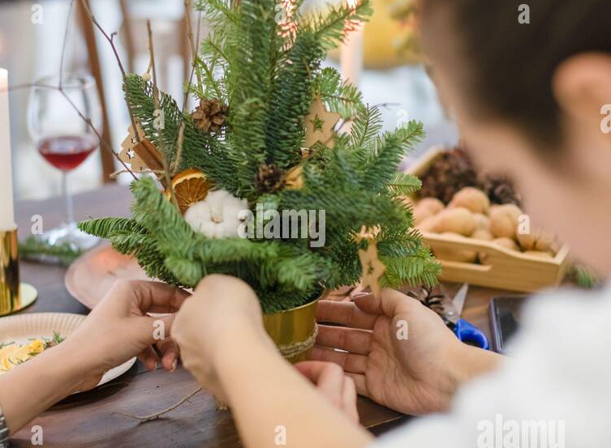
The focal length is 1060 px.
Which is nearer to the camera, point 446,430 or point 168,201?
point 446,430

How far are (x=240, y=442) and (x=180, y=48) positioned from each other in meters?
2.30

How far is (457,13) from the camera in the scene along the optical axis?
73 centimetres

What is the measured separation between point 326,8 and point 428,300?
368mm

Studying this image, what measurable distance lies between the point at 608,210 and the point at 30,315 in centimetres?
72

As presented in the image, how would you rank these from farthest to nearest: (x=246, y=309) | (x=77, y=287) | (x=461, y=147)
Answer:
(x=461, y=147) → (x=77, y=287) → (x=246, y=309)

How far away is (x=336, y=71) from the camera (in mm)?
975

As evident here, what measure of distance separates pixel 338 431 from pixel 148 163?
37cm

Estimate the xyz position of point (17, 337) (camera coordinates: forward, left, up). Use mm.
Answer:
(1195, 326, -129)

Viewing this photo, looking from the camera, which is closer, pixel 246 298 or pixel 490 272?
pixel 246 298

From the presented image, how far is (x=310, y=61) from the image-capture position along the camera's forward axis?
37.6 inches

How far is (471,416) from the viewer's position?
0.67 metres

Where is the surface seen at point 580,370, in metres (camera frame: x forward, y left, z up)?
(0.64, -0.17, -0.09)

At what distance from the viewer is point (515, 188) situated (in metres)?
1.52

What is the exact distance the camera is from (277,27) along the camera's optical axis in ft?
3.10

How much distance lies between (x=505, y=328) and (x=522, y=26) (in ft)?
1.99

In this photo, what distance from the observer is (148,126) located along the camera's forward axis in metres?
1.02

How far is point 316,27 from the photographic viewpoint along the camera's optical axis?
96 cm

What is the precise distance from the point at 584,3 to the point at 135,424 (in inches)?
22.8

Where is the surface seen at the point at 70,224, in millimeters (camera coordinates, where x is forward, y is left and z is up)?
(1544, 343, -1)

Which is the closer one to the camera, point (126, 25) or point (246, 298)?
point (246, 298)

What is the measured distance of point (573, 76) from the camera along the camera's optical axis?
0.69 metres

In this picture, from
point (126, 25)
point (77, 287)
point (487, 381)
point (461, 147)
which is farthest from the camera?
point (126, 25)
